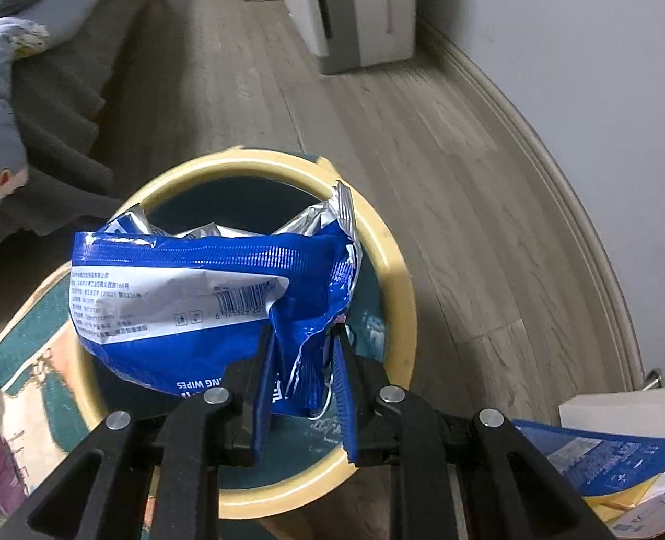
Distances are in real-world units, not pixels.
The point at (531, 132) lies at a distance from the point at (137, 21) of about 156.6cm.
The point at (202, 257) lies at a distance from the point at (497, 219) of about 48.9cm.
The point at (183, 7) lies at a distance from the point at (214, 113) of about 94.3cm.
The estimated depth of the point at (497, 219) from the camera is 47.3cm.
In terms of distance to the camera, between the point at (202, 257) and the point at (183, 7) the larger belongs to the point at (183, 7).
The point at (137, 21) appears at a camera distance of 91.3cm.
